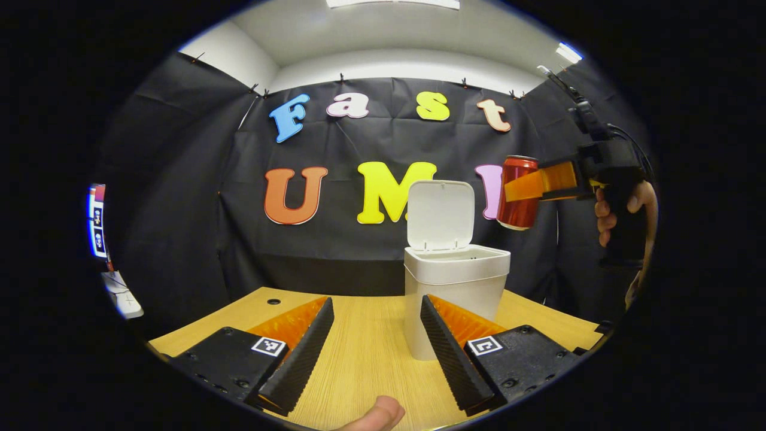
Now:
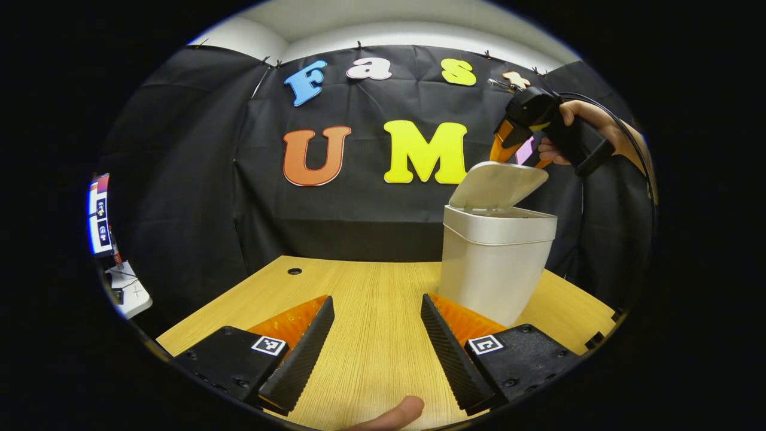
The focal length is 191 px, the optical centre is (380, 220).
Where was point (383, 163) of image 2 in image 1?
[356, 204]
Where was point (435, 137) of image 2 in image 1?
[405, 178]
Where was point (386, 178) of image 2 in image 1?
[359, 219]
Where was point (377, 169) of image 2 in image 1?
[351, 210]
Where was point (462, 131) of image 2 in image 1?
[432, 171]
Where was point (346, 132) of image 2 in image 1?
[323, 173]
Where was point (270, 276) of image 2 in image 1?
[251, 304]
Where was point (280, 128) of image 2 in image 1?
[262, 164]
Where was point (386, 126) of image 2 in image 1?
[360, 167]
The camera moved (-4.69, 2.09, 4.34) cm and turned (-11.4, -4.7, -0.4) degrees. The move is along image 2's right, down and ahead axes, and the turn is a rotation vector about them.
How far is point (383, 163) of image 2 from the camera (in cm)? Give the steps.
Match in image 1: (356, 204)
Lens distortion: too large to triangulate
Estimated depth ≈ 72.9 cm
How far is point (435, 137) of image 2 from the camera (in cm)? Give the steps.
Match in image 1: (405, 178)
Lens distortion: too large to triangulate
Estimated depth ≈ 70.7 cm
